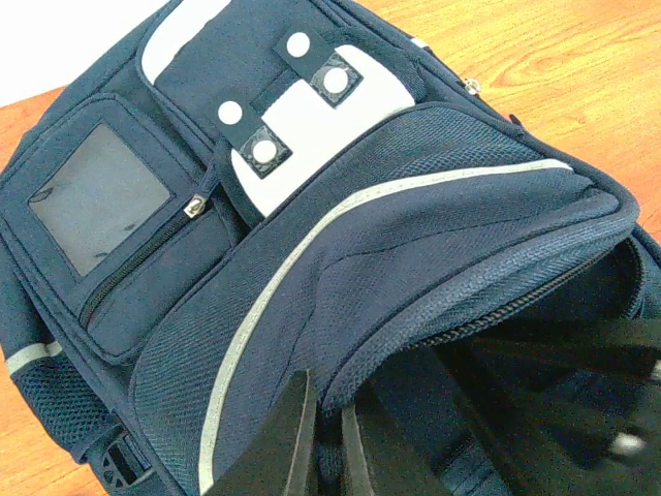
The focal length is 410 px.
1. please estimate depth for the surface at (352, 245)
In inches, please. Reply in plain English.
Its depth is about 4.8in.
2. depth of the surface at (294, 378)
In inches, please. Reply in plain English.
It's 3.4in away.
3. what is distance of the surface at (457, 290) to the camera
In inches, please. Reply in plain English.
Approximately 3.4in.
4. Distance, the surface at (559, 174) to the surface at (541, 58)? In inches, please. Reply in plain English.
Straight line: 13.0in.
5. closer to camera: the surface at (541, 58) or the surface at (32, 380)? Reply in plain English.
I'd say the surface at (32, 380).
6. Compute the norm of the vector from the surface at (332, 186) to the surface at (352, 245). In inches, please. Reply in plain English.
Approximately 1.8in.
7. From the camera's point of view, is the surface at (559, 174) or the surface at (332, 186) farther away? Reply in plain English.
the surface at (332, 186)
